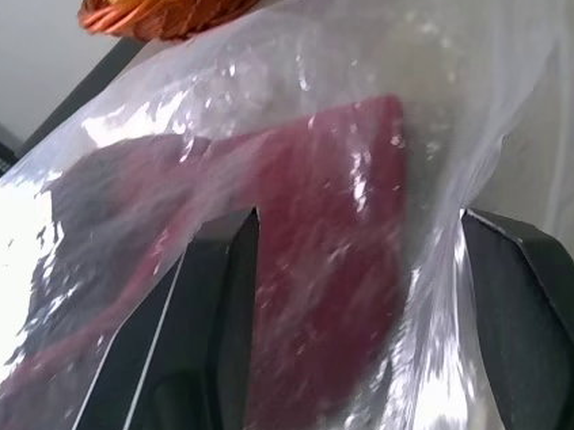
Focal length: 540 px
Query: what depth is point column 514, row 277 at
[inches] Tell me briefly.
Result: Point column 514, row 277 is at a depth of 3.0 in.
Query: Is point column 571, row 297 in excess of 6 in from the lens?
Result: No.
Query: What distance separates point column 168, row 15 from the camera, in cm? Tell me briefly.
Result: The z-distance from the camera to point column 168, row 15 is 42.0 cm.
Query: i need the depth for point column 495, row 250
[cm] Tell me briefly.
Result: In this image, the depth of point column 495, row 250 is roughly 8.5 cm.
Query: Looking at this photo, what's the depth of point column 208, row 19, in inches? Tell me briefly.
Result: In camera coordinates, point column 208, row 19 has a depth of 17.2 in.
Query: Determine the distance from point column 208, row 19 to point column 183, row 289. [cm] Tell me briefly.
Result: A string stretched from point column 208, row 19 to point column 183, row 289 would measure 40.5 cm.
